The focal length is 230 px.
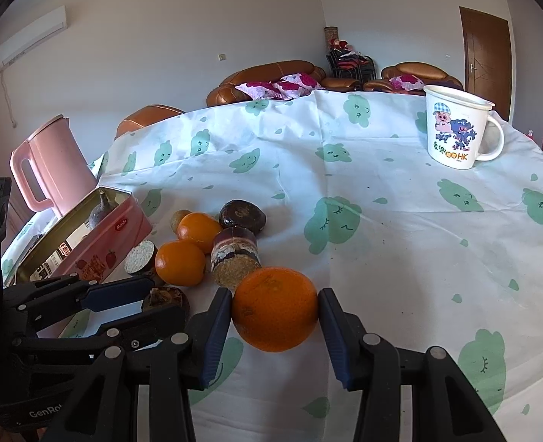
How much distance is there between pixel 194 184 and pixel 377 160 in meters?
0.242

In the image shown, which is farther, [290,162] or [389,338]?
[290,162]

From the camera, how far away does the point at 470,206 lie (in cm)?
17.2

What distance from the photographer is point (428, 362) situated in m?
0.055

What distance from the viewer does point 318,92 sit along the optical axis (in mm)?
362

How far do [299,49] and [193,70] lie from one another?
197.4 centimetres

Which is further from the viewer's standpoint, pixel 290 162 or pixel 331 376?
pixel 290 162

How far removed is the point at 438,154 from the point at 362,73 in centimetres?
397.9

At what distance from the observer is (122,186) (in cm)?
36.2

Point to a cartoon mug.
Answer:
[455,132]

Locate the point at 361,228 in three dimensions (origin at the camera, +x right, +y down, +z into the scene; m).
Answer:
(0.071, 0.005, 0.175)

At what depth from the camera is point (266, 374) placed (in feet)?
0.354

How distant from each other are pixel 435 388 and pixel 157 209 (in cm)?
31.0

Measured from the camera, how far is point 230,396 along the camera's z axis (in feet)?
0.329

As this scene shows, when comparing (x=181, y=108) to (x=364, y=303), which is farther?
(x=181, y=108)

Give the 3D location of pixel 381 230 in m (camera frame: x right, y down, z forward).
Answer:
(0.088, 0.006, 0.172)

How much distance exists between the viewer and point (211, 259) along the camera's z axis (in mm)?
151

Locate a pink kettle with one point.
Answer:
[51, 166]

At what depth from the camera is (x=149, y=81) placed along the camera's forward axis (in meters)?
1.938
